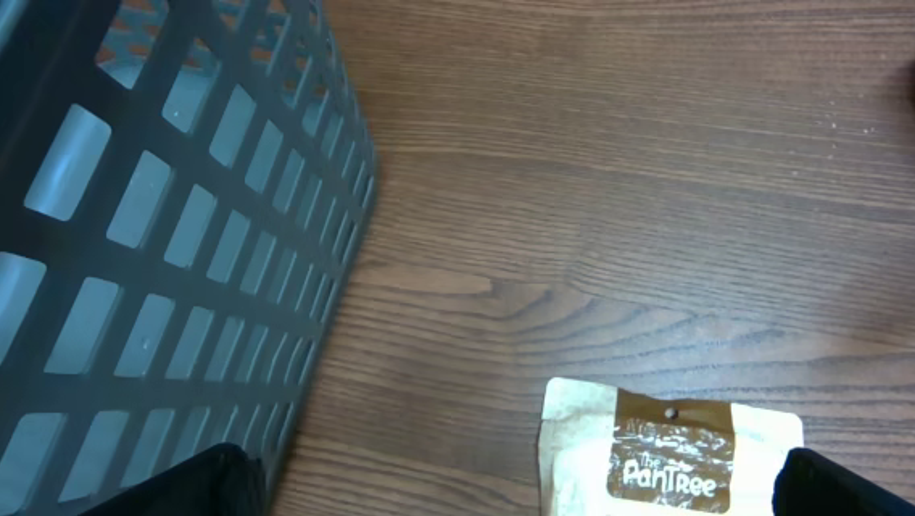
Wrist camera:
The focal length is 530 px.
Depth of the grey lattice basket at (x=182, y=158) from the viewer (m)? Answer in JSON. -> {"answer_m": 0.163}
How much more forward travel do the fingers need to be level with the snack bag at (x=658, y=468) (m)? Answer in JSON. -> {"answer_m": 0.166}
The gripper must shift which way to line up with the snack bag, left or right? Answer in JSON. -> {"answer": "right"}
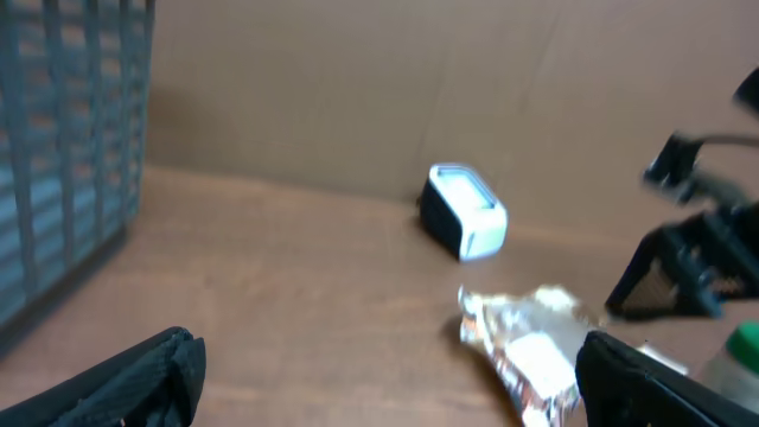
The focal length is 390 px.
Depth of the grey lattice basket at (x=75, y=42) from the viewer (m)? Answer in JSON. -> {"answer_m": 0.250}
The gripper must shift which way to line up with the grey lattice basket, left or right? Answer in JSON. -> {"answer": "left"}
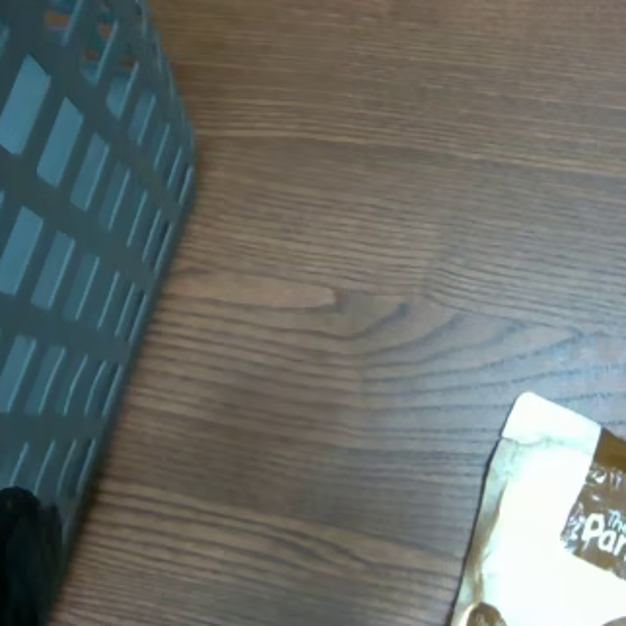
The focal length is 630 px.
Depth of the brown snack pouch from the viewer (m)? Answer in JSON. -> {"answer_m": 0.306}
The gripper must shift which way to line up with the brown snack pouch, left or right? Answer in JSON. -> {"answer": "right"}
